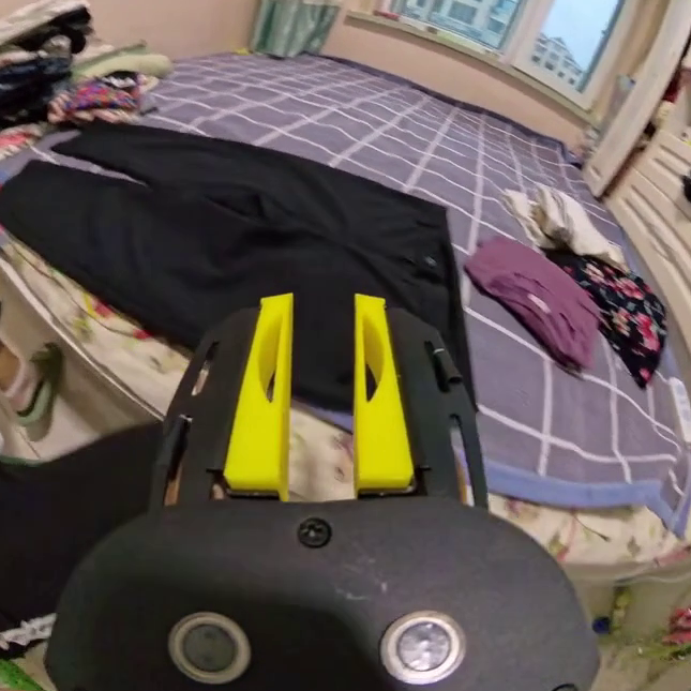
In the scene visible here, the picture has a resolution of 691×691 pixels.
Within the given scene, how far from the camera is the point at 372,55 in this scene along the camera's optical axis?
1677mm

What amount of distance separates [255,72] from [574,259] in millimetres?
1842

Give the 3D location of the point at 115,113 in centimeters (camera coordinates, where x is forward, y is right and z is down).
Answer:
(59.2, -74.1, -70.5)

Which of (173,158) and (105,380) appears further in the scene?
(173,158)

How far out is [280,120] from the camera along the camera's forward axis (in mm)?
853

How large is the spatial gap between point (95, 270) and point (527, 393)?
79.2 cm

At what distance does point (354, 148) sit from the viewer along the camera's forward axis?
2.851 ft

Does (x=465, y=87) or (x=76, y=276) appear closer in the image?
(x=76, y=276)

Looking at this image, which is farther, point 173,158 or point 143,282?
point 173,158

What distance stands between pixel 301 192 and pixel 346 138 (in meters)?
0.48

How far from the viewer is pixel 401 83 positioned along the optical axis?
1.75 m

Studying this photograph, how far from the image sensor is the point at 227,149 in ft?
2.10

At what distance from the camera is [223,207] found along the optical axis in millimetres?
522

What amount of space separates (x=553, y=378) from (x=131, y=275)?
0.80m

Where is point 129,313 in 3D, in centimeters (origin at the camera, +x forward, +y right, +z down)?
(38.6, -32.8, -3.8)

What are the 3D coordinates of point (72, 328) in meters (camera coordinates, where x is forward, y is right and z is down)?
(0.360, -0.431, -0.009)

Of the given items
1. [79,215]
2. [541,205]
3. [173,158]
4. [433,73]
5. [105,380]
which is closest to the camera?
[105,380]

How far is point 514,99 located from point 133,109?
2.54m

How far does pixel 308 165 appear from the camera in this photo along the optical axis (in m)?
0.68

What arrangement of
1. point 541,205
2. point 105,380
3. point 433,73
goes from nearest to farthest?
point 105,380, point 541,205, point 433,73

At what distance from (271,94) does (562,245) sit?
1320 mm

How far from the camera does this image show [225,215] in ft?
1.55

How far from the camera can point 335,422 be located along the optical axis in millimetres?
395
